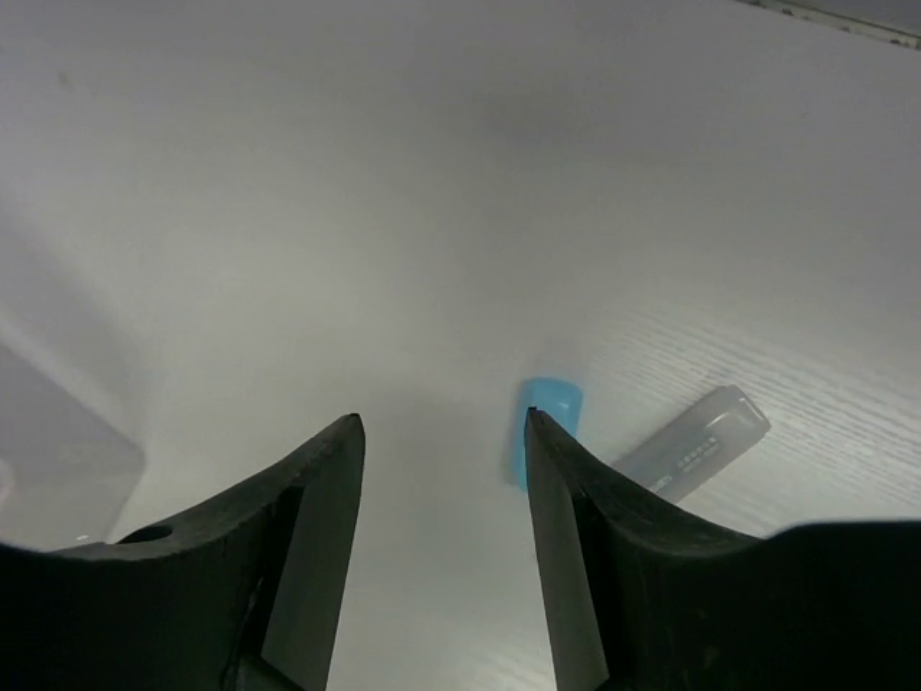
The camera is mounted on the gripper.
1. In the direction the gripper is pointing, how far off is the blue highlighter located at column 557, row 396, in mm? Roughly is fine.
50
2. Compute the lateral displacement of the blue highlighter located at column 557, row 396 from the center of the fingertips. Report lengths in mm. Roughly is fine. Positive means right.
+43
